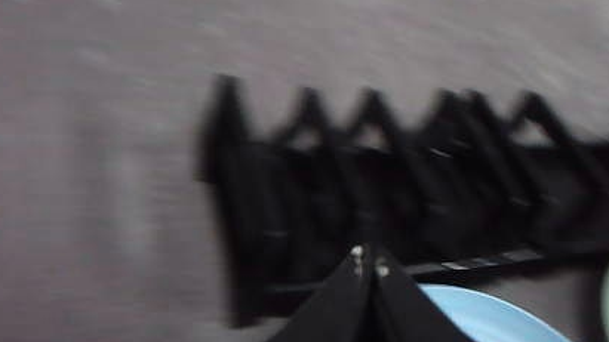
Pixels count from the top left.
The gap from the gripper tips to the plate rack seen at (479, 187) is around twelve inches.
In its own frame, the gripper should go toward the blue plate seen at (507, 339) by three inches to the right and seven inches down.
Counting only the direction the gripper points, the blue plate seen at (507, 339) is ahead of the jaw tips by eight inches.
